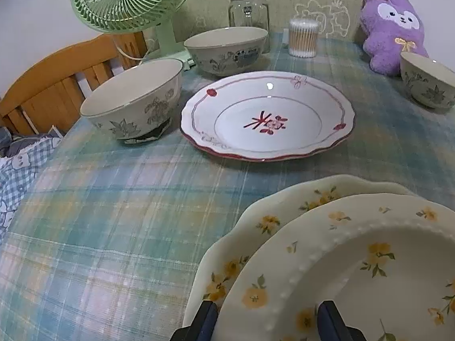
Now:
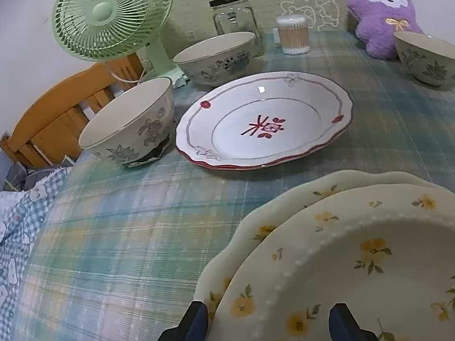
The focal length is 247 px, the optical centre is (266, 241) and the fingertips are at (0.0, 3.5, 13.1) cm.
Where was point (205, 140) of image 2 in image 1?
[209, 127]
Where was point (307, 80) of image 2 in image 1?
[313, 85]
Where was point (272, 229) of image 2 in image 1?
[275, 220]
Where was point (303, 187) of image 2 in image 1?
[306, 185]
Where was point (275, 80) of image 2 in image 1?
[282, 80]
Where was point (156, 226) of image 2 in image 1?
[151, 205]
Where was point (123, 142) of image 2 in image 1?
[128, 116]
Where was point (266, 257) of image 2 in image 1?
[281, 249]
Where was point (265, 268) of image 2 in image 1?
[280, 260]
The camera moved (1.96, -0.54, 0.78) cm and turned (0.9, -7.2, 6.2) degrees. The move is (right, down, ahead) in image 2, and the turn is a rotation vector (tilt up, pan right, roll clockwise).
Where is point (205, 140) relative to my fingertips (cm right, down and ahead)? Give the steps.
In image 1: (209, 127)
Lens distortion: too large to triangulate
Estimated depth ≈ 23.1 cm
Right of the camera ≈ -6.2 cm
Down from the camera ≈ -10.3 cm
Offset = (right, down, depth) − fingertips = (-6.2, -10.3, 23.1) − (0.0, 3.5, 13.1) = (-6.2, -13.8, 10.0) cm
If I closed now, would that point be between the fingertips? no
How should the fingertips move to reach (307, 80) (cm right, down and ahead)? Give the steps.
In image 1: (313, 85)
Lens distortion: too large to triangulate
Estimated depth ≈ 23.4 cm
Right of the camera ≈ 4.6 cm
Down from the camera ≈ -18.3 cm
Offset = (right, down, depth) − fingertips = (4.6, -18.3, 23.4) − (0.0, 3.5, 13.1) = (4.6, -21.8, 10.3) cm
If I closed now, would that point be between the fingertips? no
